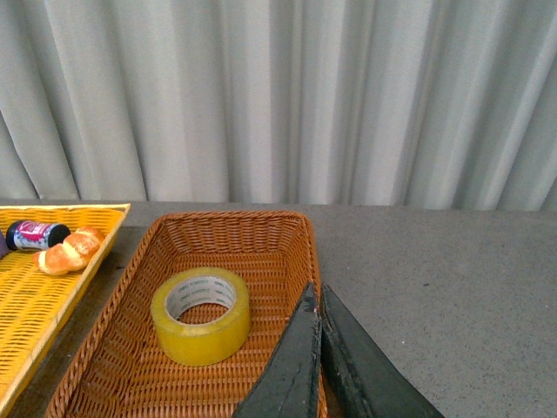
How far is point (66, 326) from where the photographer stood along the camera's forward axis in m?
0.44

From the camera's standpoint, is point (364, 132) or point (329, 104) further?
point (364, 132)

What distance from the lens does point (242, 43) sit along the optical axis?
0.58m

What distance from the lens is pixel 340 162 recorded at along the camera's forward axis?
695mm

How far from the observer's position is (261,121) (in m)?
0.64

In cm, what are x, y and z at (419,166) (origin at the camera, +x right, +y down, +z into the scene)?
(28.6, -9.5, 70.3)

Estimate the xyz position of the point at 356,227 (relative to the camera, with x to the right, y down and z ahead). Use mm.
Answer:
(144, 27, 647)

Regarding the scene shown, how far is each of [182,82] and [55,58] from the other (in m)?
0.22

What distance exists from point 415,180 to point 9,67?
0.77m

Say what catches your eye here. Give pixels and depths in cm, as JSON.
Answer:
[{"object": "tape", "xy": [201, 313], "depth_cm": 44.6}, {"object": "basket", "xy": [131, 270], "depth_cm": 43.7}]

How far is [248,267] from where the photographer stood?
20.49 inches

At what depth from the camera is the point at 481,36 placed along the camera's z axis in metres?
0.55

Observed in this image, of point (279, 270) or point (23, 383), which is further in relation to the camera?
point (279, 270)

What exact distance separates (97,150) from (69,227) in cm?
15.9

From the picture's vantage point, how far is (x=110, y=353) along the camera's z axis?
35.7 centimetres

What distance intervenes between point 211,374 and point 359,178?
0.49 m

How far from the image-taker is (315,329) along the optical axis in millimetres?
78
